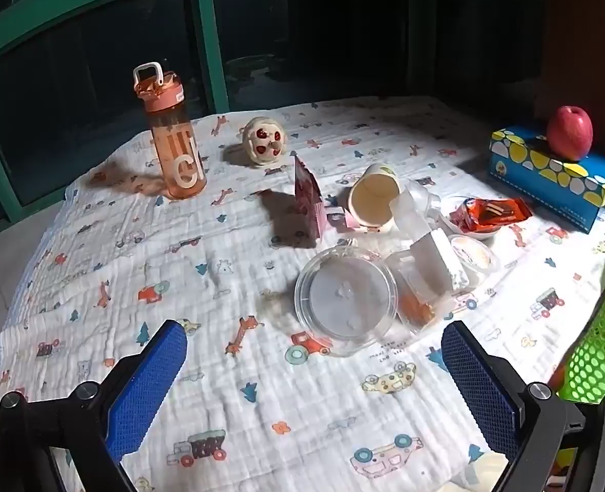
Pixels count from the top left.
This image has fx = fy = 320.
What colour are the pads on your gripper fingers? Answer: Blue
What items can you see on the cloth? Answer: Bottle, round patterned object, tipped cup, plastic containers, wrappers, blue box, reddish fruit, green mesh item
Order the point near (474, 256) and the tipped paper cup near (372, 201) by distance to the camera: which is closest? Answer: the point near (474, 256)
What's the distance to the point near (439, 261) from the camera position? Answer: 27.1 centimeters
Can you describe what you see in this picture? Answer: My two blue-padded gripper fingers are over a white cloth printed with cars, giraffes and trees, with a bottle, a tipped cup, clear plastic containers, wrappers and a box with a reddish fruit on top.
